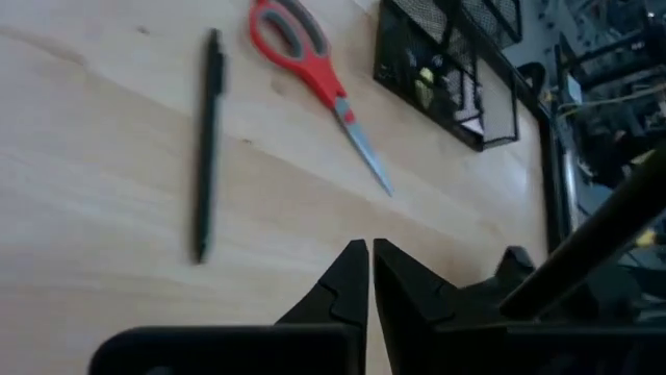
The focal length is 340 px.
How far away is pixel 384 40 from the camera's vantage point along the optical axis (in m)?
0.330

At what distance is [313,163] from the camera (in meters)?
0.256

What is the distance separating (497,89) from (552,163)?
0.822 ft

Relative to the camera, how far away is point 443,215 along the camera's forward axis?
363 mm

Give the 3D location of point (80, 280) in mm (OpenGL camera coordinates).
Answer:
(-117, -41, -153)

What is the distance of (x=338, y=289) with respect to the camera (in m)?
0.071

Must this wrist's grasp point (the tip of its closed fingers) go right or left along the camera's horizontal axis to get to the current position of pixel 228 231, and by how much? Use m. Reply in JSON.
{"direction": "left", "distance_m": 0.075}

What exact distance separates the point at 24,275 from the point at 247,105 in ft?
0.478

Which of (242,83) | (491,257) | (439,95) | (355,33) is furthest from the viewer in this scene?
(491,257)

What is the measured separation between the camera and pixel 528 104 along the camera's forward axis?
0.593 metres

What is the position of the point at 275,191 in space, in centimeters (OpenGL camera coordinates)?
(-4.1, 0.0, -23.0)

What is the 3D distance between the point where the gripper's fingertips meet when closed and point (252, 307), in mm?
124

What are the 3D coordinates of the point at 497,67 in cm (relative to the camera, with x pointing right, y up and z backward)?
(22.6, 17.2, -46.5)

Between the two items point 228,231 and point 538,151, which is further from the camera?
point 538,151

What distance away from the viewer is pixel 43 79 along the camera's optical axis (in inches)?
6.18

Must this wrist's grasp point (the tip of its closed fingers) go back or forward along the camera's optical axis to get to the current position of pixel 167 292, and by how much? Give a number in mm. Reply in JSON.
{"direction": "forward", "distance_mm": 66}

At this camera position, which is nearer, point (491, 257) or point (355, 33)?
point (355, 33)

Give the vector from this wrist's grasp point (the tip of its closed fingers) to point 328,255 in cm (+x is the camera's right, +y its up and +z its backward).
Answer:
(-1.6, -2.9, -14.1)

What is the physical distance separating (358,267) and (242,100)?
17.7 cm

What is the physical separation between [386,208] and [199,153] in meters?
0.169

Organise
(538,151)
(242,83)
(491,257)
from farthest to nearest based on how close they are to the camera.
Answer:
1. (538,151)
2. (491,257)
3. (242,83)

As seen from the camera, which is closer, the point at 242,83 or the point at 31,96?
the point at 31,96

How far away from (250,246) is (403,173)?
17.5 cm

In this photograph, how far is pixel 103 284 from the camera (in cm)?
15.9

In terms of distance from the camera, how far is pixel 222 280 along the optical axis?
0.196 m

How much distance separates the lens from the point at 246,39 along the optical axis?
236 millimetres

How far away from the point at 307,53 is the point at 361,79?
7.3cm
